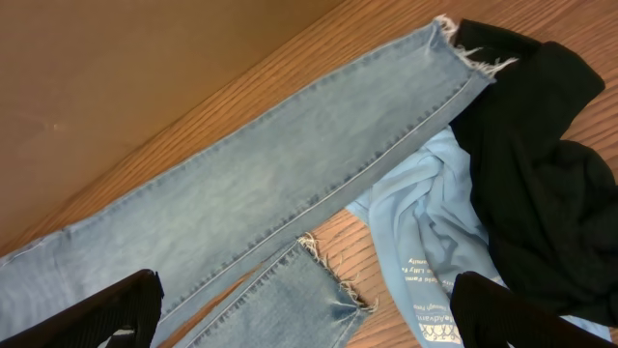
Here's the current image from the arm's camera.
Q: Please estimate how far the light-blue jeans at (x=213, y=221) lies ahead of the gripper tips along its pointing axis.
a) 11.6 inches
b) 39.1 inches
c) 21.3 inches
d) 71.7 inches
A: a
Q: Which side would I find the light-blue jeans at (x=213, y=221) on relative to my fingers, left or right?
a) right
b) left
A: b
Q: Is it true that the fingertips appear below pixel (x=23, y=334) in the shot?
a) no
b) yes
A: a
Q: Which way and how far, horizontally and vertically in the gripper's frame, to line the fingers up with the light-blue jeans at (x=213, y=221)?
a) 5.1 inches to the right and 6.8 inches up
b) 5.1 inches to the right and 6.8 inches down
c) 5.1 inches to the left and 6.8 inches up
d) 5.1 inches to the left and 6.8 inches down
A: d
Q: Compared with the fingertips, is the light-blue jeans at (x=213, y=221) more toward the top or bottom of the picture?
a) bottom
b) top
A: b
